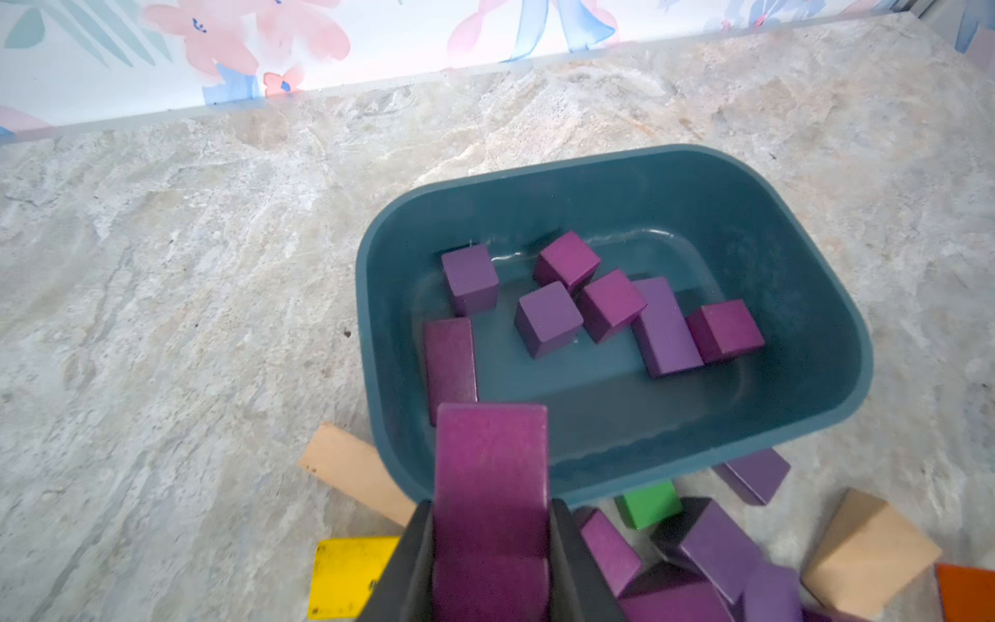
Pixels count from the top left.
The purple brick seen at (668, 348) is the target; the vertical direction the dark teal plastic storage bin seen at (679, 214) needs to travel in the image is down.
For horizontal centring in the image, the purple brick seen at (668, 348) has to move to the left.
